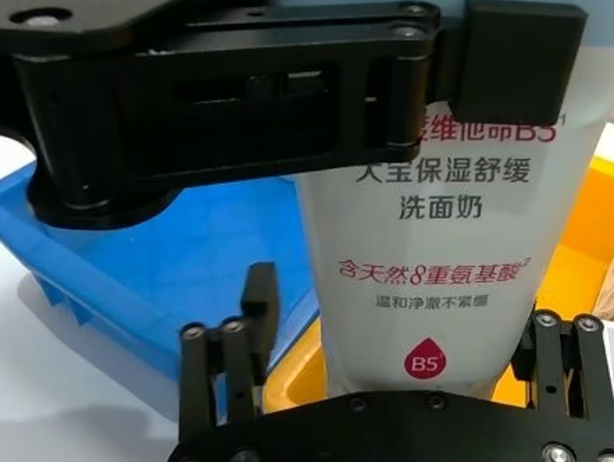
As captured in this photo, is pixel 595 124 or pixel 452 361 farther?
pixel 452 361

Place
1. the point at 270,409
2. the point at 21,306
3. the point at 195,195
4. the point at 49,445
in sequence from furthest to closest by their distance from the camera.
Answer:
the point at 195,195 > the point at 21,306 > the point at 49,445 > the point at 270,409

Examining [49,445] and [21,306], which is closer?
[49,445]

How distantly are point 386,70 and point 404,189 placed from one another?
0.083 feet

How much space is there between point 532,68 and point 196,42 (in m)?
0.049

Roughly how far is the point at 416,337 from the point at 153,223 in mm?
276

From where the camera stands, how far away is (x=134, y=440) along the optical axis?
0.273 meters

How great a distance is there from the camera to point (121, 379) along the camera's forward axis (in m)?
0.295

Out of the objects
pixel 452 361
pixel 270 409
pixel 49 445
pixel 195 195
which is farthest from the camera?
pixel 195 195

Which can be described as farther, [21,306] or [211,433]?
[21,306]

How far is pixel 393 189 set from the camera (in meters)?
0.088

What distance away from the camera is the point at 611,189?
0.300 meters

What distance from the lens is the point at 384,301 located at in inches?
4.70

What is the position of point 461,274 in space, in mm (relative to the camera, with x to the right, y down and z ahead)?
(32, 9, 111)

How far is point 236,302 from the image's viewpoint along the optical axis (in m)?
0.326

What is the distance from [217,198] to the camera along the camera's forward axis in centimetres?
38.3

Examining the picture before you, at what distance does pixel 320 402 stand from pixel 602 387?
6.8 cm

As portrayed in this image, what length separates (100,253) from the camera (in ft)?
1.152

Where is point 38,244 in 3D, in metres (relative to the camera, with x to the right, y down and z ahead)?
(-0.124, 0.006, 0.265)

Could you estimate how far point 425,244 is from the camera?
4.25 inches

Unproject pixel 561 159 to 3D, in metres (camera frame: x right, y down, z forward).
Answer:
(0.041, -0.011, 0.083)

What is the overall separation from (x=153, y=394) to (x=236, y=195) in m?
0.148

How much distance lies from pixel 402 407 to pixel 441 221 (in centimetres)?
4.4
